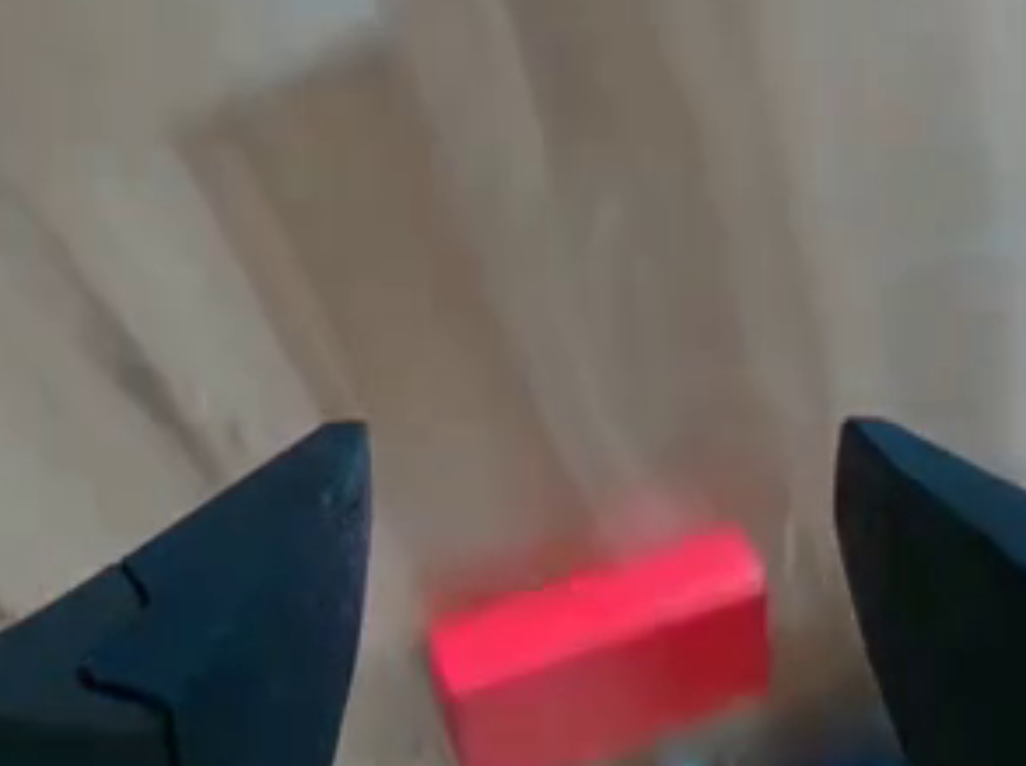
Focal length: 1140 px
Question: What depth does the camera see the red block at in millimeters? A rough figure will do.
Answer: Roughly 196 mm.

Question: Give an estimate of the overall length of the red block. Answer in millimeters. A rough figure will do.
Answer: 61 mm end to end.

